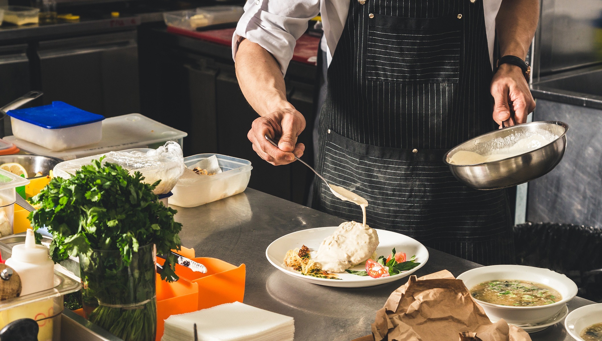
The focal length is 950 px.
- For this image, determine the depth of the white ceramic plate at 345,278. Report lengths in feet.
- 5 ft
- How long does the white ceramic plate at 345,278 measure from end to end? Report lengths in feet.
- 1 ft
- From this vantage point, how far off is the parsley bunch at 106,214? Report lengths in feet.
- 4 ft
